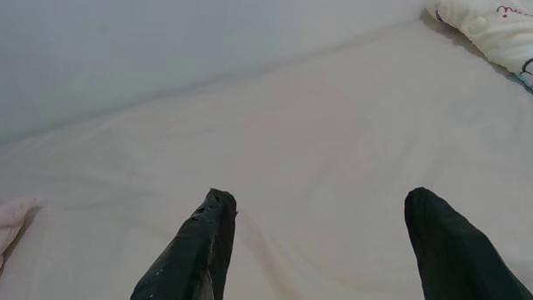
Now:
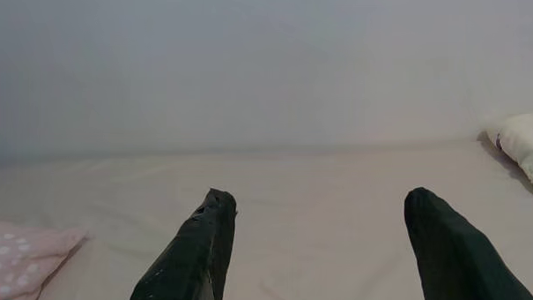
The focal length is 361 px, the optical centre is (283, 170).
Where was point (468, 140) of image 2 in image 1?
[410, 21]
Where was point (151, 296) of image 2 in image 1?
on the gripper
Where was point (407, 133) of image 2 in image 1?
[345, 29]
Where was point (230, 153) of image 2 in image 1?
[171, 93]
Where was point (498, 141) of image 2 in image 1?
[437, 13]
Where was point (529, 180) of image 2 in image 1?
[471, 41]
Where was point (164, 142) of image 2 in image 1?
[101, 99]
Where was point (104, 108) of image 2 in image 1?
[25, 77]
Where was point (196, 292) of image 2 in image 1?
on the gripper
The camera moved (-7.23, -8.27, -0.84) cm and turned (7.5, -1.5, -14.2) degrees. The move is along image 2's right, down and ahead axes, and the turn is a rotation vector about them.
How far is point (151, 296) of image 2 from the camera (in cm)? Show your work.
In image 1: it moves with the camera, so can't triangulate
Estimated depth ≈ 6.3 cm
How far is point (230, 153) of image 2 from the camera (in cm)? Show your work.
In image 1: (171, 93)
Lens distortion: small
Corrected for the turn = (171, 93) rotated by (-7.5, 1.5, 14.2) degrees = (200, 118)
Shift in y = 118 − 153 = -35 px
Pixels from centre = 118 − 170 = -52 px
Depth = (focal length × move down − pixels from centre × move ahead) / shift = (361 × (-8.27) − (-52) × (-0.84)) / (-35) = (-2985.47 − 43.68) / (-35) = -3029.15 / (-35) = 86.5 cm
